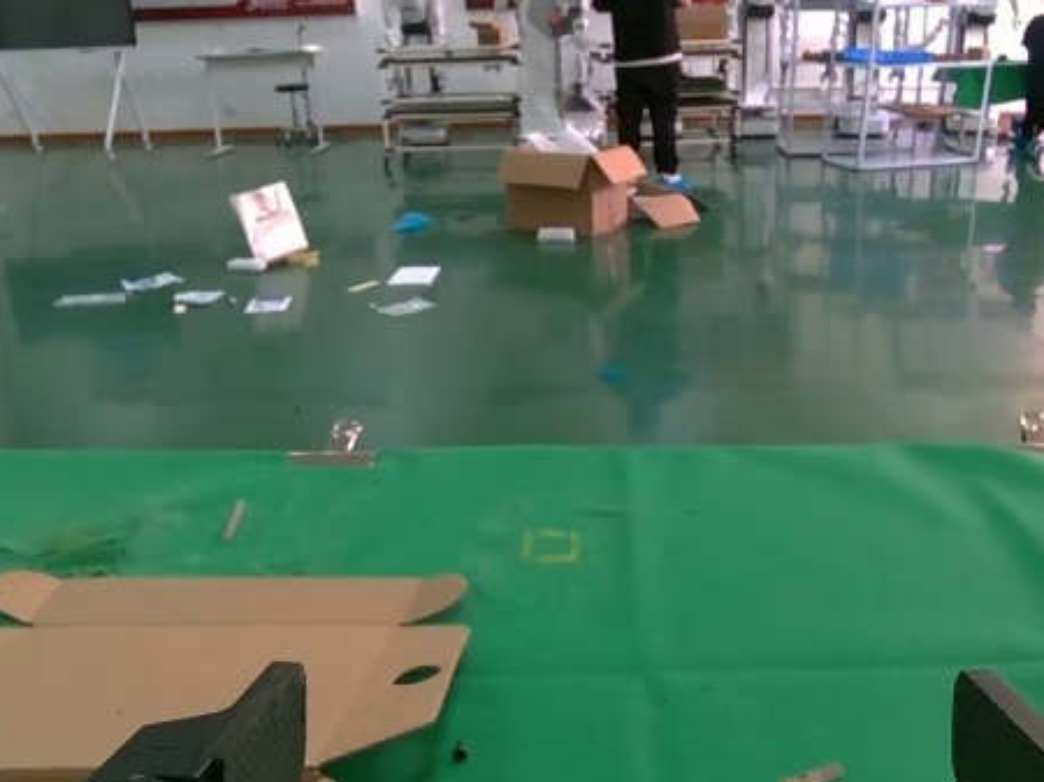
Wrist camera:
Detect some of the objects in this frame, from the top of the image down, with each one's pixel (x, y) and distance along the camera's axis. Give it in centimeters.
1. black stool: [305, 128], 752.2 cm
2. open cardboard box: [588, 193], 433.1 cm
3. white paper bag: [270, 219], 402.6 cm

